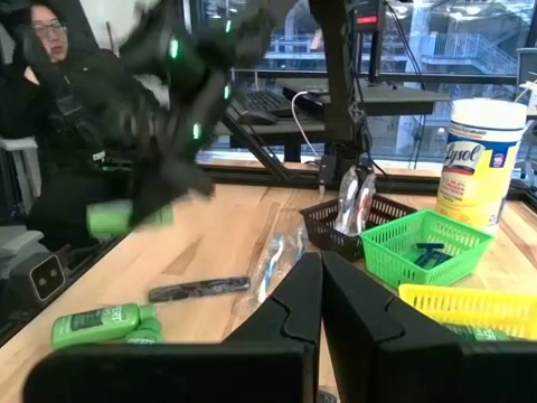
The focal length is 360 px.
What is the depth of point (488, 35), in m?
3.252
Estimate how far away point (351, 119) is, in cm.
68.3
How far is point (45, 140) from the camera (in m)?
1.558
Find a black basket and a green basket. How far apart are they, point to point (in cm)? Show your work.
Black basket: pixel (388, 211), depth: about 61.5 cm
Green basket: pixel (413, 227), depth: about 56.3 cm
Difference across the image: about 3.5 cm
Depth difference = 61.5 - 56.3 = 5.2 cm
Total distance = sqrt(difference across the image^2 + depth difference^2) = sqrt(3.5^2 + 5.2^2) = 6.3 cm
